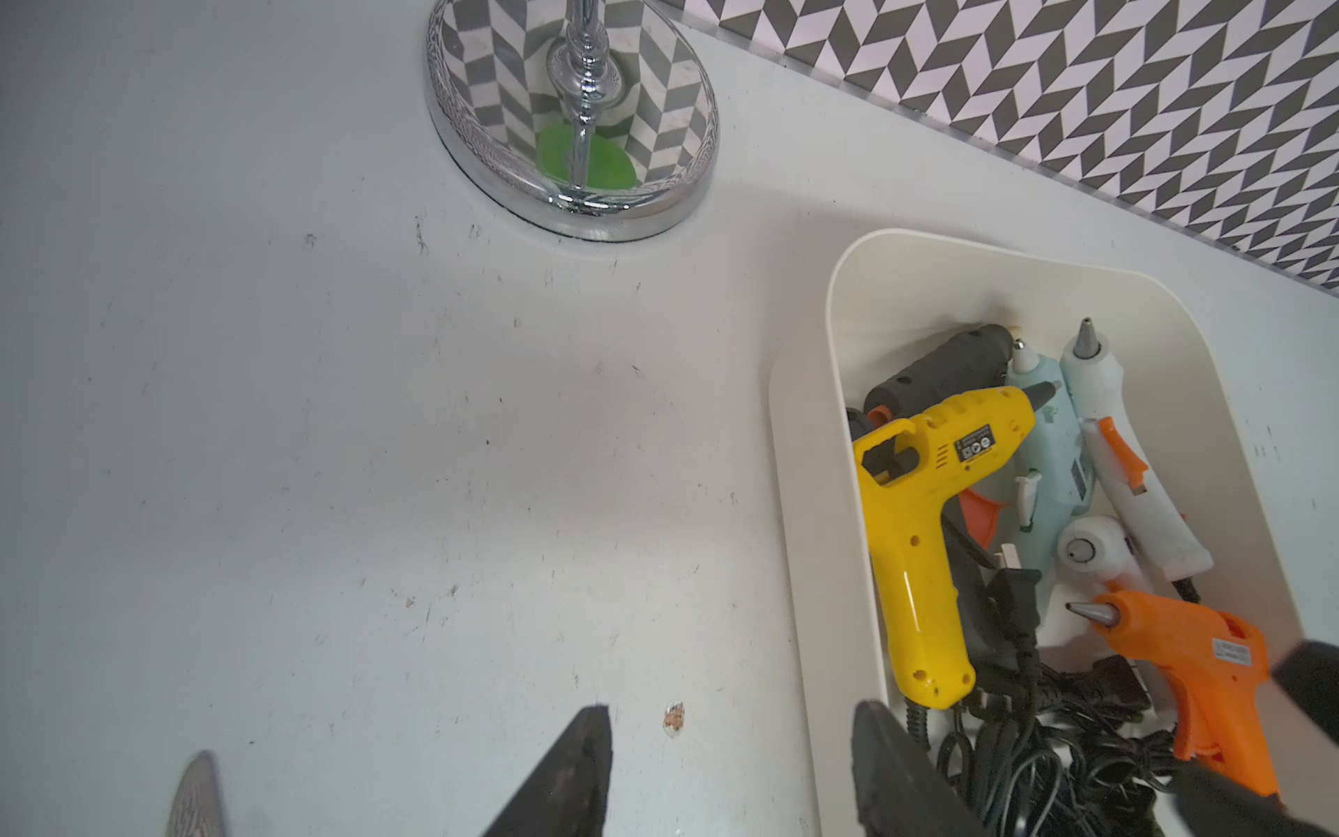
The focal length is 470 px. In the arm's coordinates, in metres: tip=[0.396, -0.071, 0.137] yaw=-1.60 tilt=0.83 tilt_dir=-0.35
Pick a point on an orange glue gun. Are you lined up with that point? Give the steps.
Orange glue gun: at (1187, 653)
Going straight down, the gripper lands at: (597, 639)
Error right in the picture: about 0.250 m
Error up in the picture: about -0.006 m
Picture right, in the arm's axes = (cos(yaw), sin(yaw)) = (cos(-1.60), sin(-1.60)) = (-0.029, -1.000)
Picture up, in the arm's axes = (-sin(yaw), cos(yaw)) = (1.000, -0.029)
Move = error right * picture right + error up * picture up = 0.250 * (-0.029, -1.000) + (-0.006) * (1.000, -0.029) = (-0.013, -0.250) m
Goal = tip + move = (0.396, -0.071) + (-0.013, -0.250) = (0.383, -0.321) m
Distance to move = sqrt((-0.013)^2 + (-0.250)^2) = 0.250 m
Lined up (within 0.02 m)? 0.250 >= 0.02, so no
